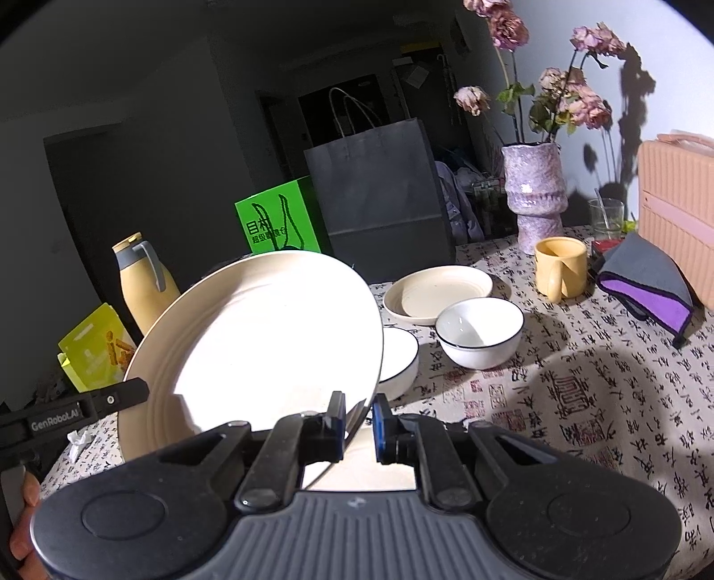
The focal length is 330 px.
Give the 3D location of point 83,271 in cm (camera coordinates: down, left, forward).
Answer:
(-46.8, 250.6, 222.7)

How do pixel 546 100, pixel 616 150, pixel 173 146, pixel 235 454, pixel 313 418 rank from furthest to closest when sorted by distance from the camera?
pixel 173 146 > pixel 616 150 > pixel 546 100 > pixel 313 418 > pixel 235 454

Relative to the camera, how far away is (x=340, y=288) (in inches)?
8.03

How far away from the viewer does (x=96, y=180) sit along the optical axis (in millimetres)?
2629

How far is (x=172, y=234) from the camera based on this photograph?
9.965 ft

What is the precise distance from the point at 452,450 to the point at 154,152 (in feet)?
12.106

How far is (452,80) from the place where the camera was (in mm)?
2420

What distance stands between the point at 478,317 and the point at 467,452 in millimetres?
401

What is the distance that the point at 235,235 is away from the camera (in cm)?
303.7

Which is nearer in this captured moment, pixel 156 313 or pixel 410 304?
pixel 410 304

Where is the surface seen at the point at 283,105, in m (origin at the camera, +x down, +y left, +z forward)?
(-2.913, 1.006, 3.705)

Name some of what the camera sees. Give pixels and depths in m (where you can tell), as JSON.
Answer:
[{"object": "yellow mug", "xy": [560, 268], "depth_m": 0.443}, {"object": "drinking glass", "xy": [606, 219]}, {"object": "grey-and-purple cloth", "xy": [645, 279]}, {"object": "pink case", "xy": [678, 214]}, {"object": "calligraphy-print desk", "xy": [580, 379], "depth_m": 0.339}]

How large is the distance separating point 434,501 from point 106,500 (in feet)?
0.209

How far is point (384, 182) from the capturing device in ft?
2.075

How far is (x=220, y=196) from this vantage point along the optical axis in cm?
283.2

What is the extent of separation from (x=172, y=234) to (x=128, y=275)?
288.2cm

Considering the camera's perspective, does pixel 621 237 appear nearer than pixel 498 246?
Yes

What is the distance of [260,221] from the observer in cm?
73.9
